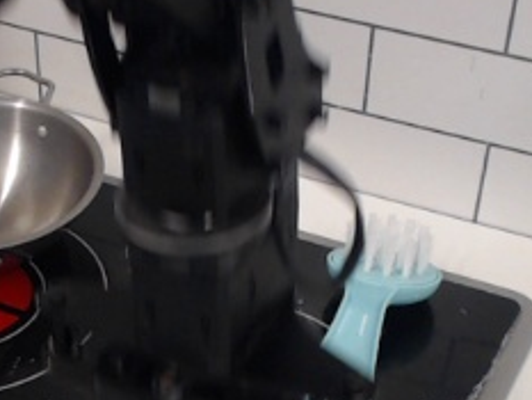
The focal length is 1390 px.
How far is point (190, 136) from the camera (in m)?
0.33
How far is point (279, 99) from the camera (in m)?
0.33
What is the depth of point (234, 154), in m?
0.34
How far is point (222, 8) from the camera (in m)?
0.30
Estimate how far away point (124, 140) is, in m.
0.34
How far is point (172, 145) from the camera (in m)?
0.33
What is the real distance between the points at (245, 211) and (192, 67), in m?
0.04
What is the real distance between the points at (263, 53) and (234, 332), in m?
0.08
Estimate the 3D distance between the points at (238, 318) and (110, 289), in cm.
4.8
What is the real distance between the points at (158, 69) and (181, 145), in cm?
2.0
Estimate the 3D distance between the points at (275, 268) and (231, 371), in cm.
3.4
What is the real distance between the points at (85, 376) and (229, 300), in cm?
6.8
